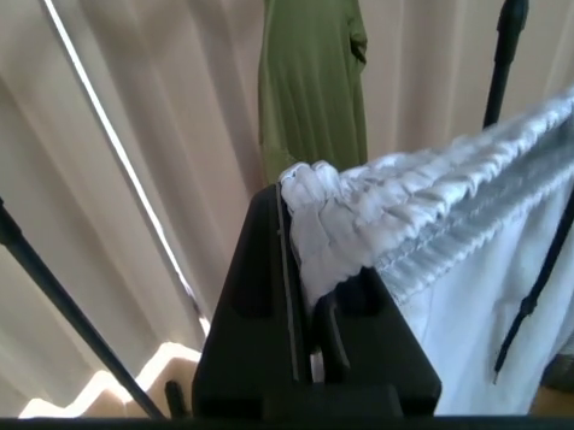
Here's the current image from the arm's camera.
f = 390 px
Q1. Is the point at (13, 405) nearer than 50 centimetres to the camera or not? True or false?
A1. false

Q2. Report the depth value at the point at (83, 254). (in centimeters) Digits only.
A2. 79.1

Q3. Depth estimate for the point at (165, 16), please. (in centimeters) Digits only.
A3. 60.6

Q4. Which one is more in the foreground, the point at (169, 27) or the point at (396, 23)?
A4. point at (169, 27)

